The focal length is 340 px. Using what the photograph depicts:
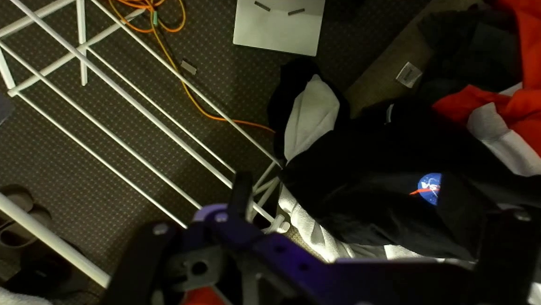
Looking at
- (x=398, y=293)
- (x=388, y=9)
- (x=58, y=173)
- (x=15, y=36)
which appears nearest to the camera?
(x=398, y=293)

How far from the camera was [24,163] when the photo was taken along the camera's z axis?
56.05 inches

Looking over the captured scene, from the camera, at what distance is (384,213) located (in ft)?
1.873

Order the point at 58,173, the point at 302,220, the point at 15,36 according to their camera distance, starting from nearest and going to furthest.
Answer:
the point at 302,220 < the point at 15,36 < the point at 58,173

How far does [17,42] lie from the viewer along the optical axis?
51.04 inches

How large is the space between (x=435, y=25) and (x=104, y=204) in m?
1.359

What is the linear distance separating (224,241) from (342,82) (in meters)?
1.203

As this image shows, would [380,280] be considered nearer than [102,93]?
Yes

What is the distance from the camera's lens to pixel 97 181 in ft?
4.675

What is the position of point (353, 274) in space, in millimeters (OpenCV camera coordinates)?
(20, 29, 83)

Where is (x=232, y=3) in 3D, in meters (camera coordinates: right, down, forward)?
(-0.132, -0.514, 1.187)

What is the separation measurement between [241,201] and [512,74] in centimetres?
63.9

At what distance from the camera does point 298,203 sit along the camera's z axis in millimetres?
621

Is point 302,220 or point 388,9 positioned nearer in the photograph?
point 302,220

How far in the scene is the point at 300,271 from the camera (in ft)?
0.273

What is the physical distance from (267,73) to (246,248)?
1.197 metres

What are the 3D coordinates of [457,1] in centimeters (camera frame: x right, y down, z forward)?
(41.5, -33.5, 74.6)

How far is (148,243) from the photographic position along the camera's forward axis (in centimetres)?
10.2

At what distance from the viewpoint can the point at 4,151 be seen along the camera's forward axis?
1413mm

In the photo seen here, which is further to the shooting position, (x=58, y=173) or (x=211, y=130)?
(x=58, y=173)

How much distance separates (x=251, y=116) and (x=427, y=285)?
48.41 inches

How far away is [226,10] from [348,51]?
449 millimetres

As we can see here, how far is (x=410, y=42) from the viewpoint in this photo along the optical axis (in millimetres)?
775
